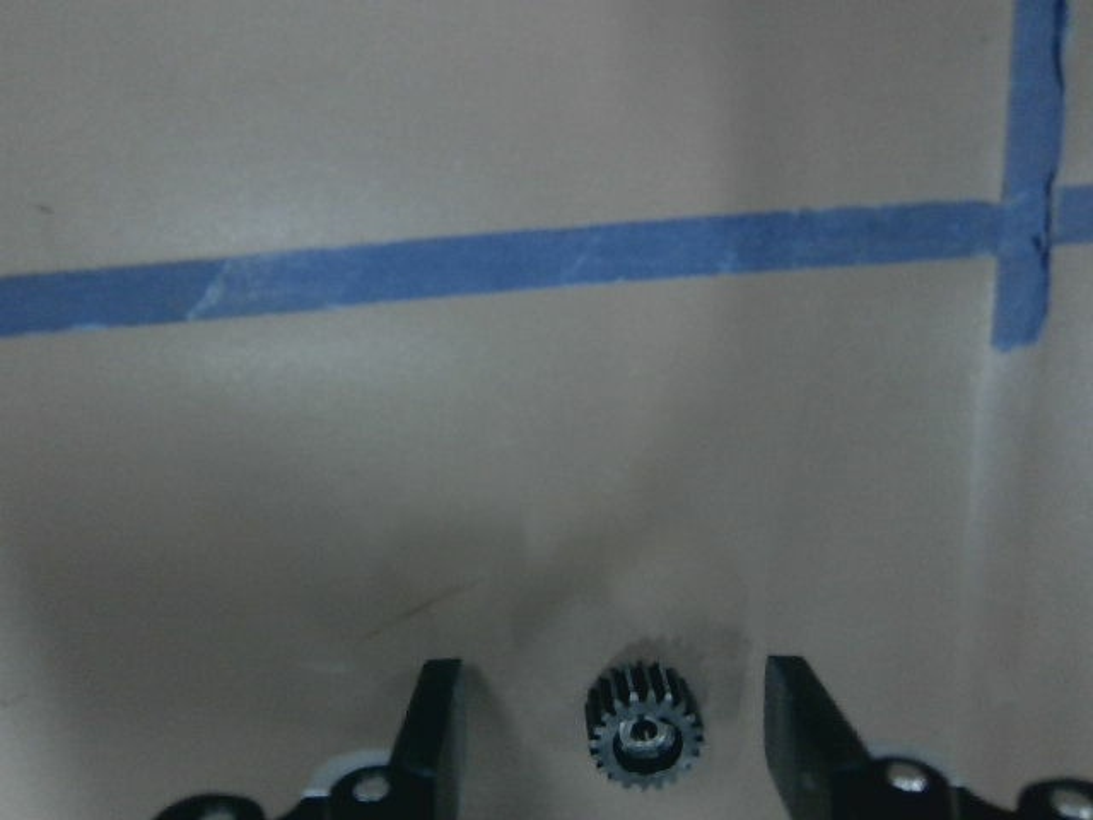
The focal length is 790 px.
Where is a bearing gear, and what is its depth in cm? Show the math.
Position in the image: (642, 721)
Edges: (635, 663), (652, 785)
Size in the image = sqrt((652 - 635)^2 + (785 - 663)^2) = 123 px
Physical size: about 2.3 cm
Distance = focal length * physical size / size in the image = 790 * 2.3 / 123 = 14.8 cm
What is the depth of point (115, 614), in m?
0.148
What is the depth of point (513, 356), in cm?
13.8
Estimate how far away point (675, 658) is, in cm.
15.5
